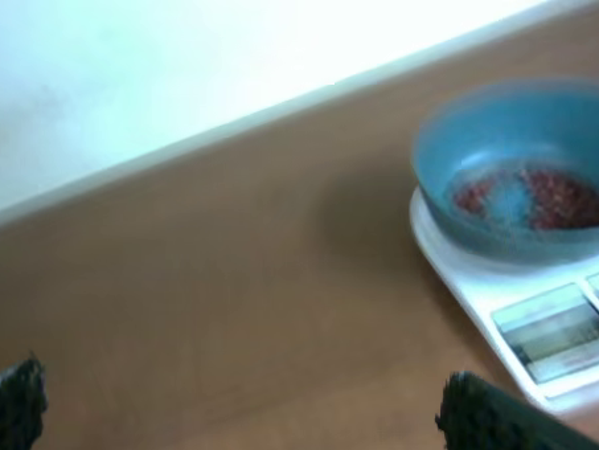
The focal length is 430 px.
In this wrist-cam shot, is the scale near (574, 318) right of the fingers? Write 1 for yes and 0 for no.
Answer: 1
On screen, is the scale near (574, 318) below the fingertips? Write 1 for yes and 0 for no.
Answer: 0.
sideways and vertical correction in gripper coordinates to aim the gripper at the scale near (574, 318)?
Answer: Right by 22.9cm; down by 10.9cm.
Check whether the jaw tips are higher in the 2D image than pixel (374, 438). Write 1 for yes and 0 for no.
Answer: 1.
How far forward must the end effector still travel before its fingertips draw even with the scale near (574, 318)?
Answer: 17.4cm.
